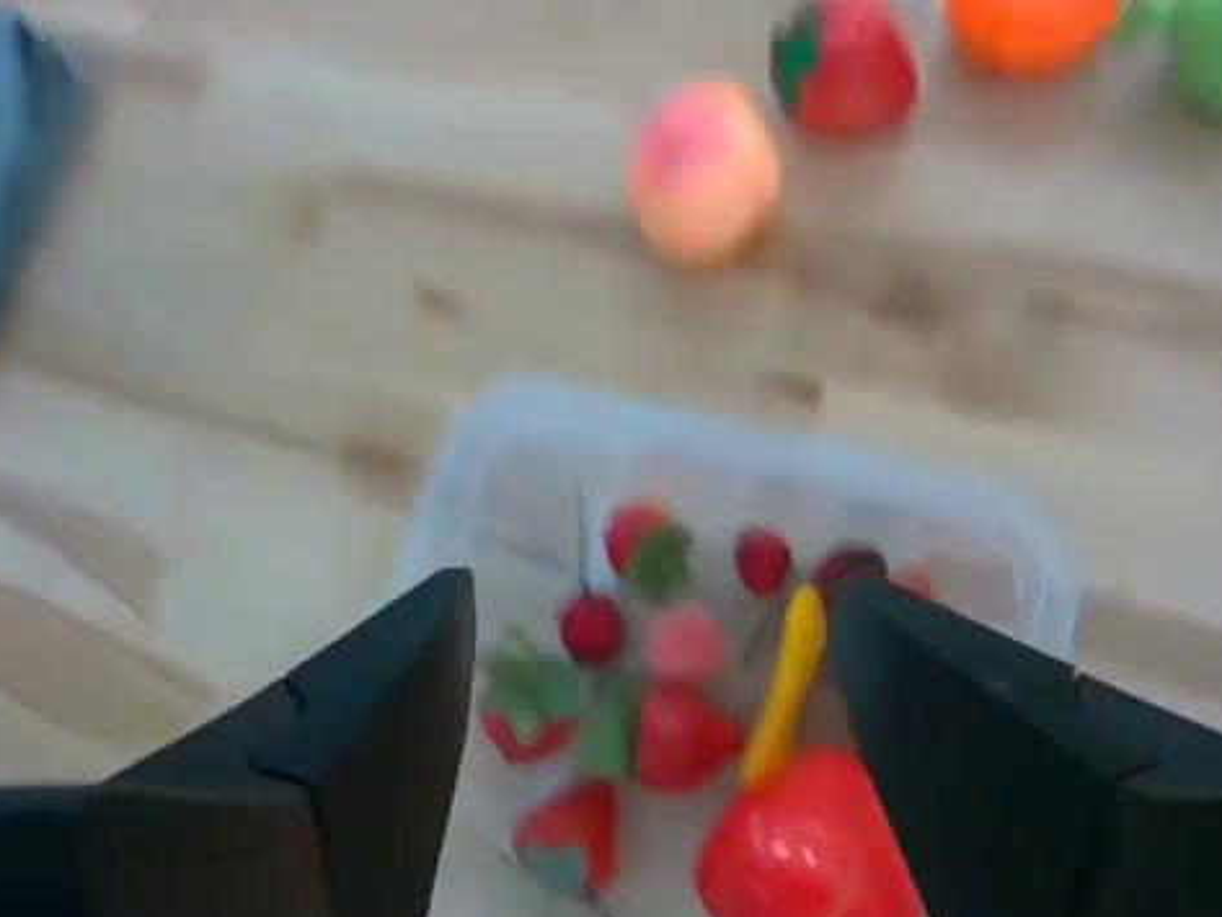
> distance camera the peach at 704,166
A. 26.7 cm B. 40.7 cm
A
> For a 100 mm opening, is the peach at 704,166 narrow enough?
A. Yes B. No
A
